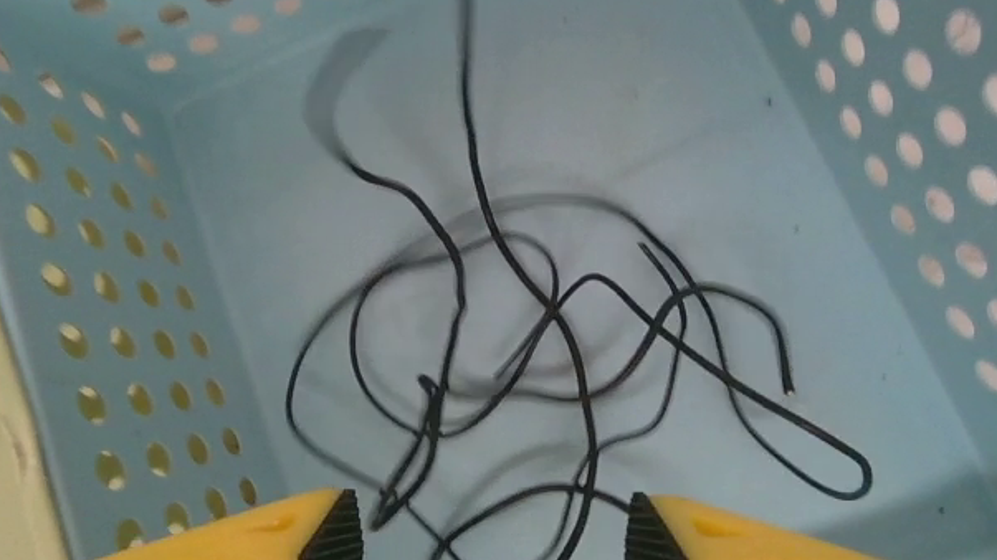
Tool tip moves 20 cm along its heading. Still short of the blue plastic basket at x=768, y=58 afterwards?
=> no
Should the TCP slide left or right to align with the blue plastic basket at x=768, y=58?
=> Right for the blue plastic basket at x=768, y=58.
